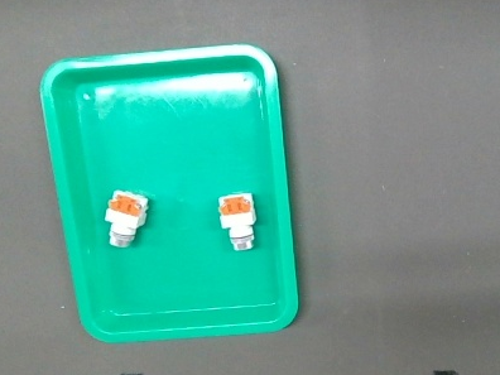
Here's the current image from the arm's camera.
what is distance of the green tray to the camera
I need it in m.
~0.572 meters.
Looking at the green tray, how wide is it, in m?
~0.265 meters.
